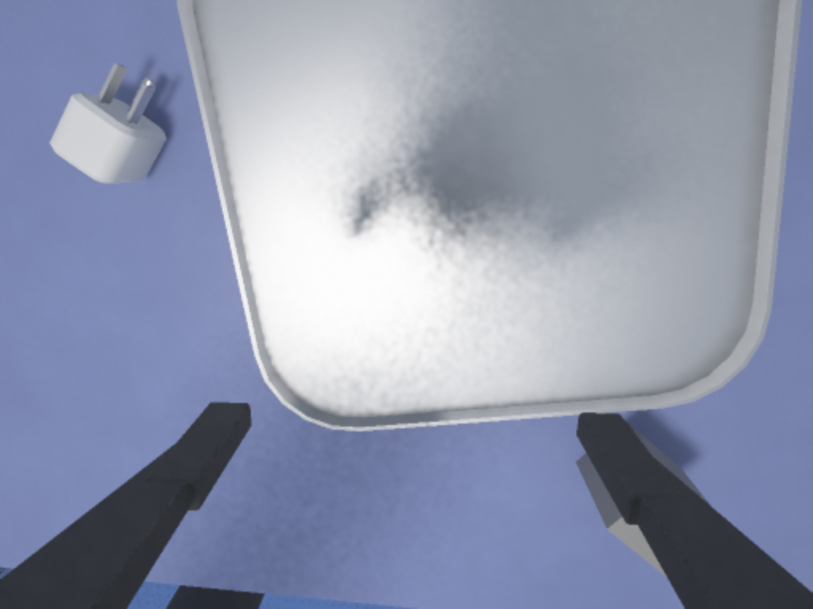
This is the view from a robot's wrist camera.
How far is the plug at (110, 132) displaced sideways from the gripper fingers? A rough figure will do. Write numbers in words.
Left by twelve centimetres.
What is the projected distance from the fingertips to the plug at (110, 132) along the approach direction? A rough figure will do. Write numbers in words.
Eight centimetres.
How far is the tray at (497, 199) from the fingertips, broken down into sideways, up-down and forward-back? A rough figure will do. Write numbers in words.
Right by four centimetres; up by five centimetres; forward by eleven centimetres.
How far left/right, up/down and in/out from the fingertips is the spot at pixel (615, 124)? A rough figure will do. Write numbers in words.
Right by eight centimetres; up by eight centimetres; forward by eleven centimetres.
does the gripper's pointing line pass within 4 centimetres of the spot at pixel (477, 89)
Nope.
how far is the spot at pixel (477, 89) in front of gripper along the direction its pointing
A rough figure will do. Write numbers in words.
Eleven centimetres.
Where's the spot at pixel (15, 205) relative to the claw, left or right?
Left.
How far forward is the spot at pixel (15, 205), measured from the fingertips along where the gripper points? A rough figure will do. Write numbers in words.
Twelve centimetres.
